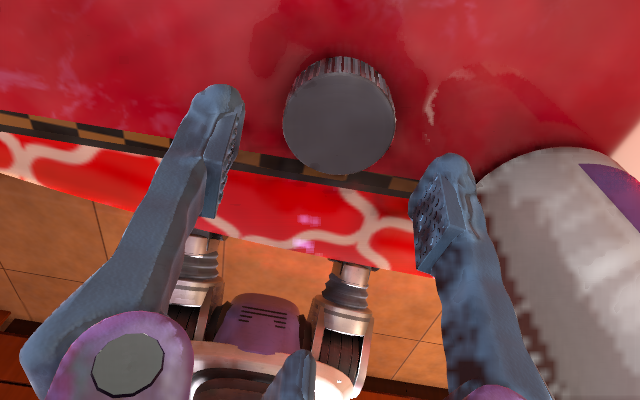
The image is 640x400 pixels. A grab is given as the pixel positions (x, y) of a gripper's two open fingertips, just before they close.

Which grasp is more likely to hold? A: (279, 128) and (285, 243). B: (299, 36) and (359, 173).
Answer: B

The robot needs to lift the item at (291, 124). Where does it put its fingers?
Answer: [[261, 107], [416, 114]]

